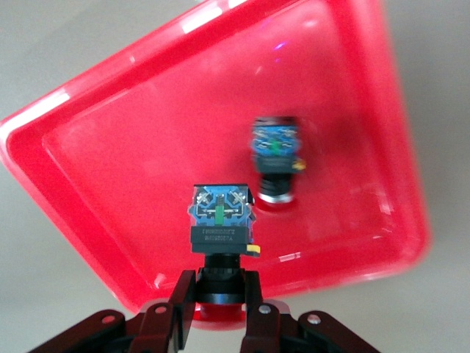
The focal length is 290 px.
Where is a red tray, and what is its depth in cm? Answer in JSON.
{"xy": [110, 199], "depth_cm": 30.4}
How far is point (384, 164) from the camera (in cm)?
24.1
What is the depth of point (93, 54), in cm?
23.6
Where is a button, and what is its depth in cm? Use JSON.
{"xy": [221, 227], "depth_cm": 15.3}
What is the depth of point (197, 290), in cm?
14.9
